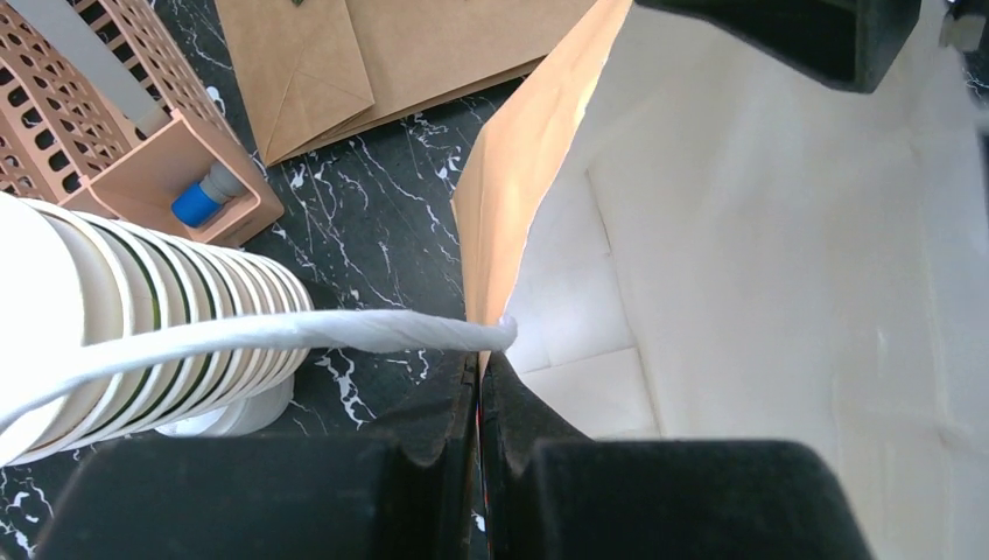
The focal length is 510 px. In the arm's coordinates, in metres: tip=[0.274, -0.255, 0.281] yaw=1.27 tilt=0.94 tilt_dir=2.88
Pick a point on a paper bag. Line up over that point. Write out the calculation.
Paper bag: at (726, 230)
Spot straight below the gripper: (495, 327)
Offset right in the picture ≈ 0.167 m
Offset up in the picture ≈ 0.072 m
Picture right, in the arm's axes = (cos(yaw), sin(yaw)) = (cos(1.27), sin(1.27)) = (0.296, 0.955)
Picture up, in the arm's axes = (-sin(yaw), cos(yaw)) = (-0.955, 0.296)
Move = offset right × picture right + offset up × picture up = 0.167 × (0.296, 0.955) + 0.072 × (-0.955, 0.296) = (-0.019, 0.181) m
Goal = tip + move = (0.274, -0.255) + (-0.019, 0.181) = (0.255, -0.074) m
Distance to move = √((-0.019)² + 0.181²) = 0.182 m
Lined up before moving (within 0.02 m)? 0.182 ≥ 0.02, so no
